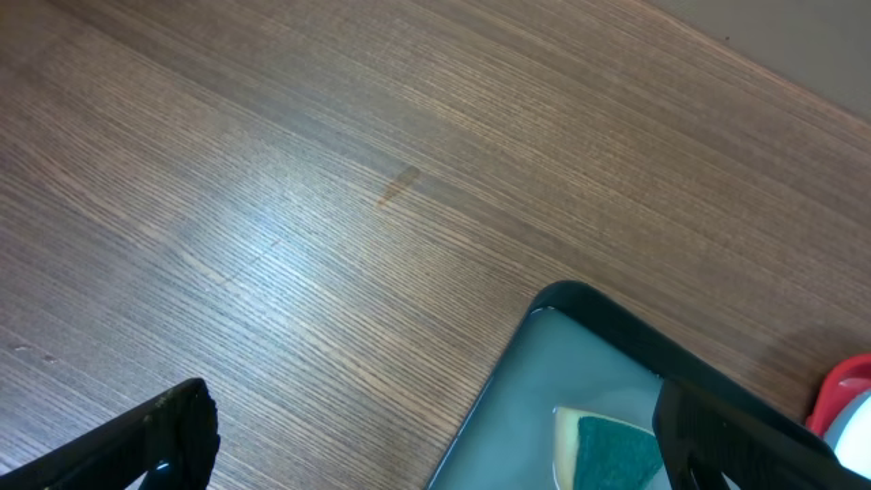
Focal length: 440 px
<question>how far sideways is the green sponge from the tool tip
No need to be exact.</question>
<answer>Right 3 inches</answer>
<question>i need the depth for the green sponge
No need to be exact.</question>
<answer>9 inches</answer>
